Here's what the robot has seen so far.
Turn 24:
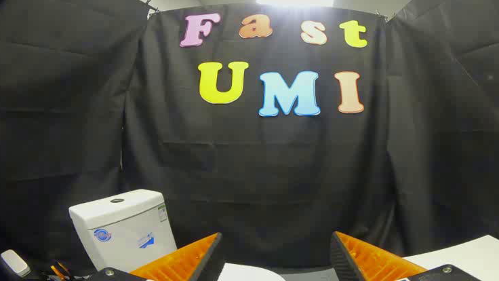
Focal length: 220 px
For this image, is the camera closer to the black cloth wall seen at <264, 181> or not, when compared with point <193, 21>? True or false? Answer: True
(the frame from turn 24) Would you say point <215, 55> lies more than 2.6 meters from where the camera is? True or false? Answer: False
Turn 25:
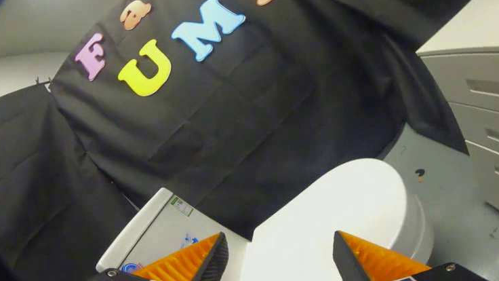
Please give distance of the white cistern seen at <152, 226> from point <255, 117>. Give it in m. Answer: 0.78
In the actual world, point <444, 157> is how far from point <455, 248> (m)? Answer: 0.45
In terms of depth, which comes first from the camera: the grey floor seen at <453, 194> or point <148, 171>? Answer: grey floor seen at <453, 194>
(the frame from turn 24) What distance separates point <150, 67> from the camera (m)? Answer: 1.37
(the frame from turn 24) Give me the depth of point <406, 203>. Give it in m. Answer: 0.86
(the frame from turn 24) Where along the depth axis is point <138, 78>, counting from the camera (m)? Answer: 1.37
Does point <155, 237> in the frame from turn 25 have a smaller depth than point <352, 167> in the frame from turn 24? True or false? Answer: True
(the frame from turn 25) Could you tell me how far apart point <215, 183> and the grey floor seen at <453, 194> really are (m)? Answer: 1.06
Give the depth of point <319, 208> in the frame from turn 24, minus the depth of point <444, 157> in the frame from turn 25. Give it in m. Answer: 0.56
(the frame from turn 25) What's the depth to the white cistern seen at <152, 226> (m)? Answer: 0.44
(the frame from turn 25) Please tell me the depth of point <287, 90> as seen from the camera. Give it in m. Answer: 1.05
